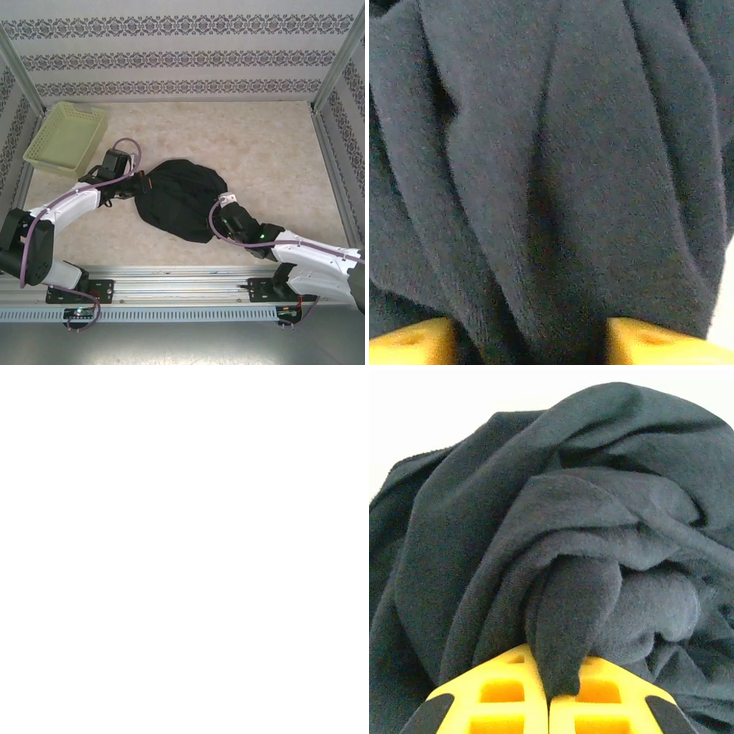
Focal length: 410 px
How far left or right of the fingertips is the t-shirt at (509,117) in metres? 0.004 metres left
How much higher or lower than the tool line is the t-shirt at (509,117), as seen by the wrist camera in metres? 0.051 metres up
